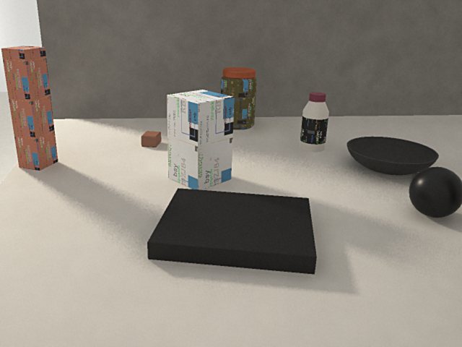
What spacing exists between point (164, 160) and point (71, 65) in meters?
0.41

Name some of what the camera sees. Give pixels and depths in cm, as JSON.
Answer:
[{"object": "bowl", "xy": [391, 154], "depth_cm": 79.7}, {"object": "block", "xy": [151, 139], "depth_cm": 81.0}]

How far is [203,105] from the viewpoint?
1.961 ft

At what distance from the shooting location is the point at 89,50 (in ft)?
3.24

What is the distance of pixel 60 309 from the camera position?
1.271ft

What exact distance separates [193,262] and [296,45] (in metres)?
0.75

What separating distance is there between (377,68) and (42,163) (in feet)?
2.75

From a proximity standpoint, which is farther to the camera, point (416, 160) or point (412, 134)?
point (412, 134)

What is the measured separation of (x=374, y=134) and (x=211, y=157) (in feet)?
1.54

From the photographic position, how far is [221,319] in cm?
38.3

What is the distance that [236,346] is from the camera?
35.4 centimetres

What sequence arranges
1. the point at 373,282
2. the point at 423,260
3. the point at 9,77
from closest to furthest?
the point at 373,282 < the point at 423,260 < the point at 9,77

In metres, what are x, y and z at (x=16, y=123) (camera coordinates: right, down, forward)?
(-0.326, -0.076, 0.669)

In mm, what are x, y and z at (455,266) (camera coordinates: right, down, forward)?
(242, 100, 475)

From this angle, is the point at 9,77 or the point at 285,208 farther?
the point at 9,77

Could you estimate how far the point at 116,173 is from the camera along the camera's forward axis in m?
0.69

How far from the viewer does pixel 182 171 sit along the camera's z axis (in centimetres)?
65.1

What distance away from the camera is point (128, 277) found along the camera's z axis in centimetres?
43.5
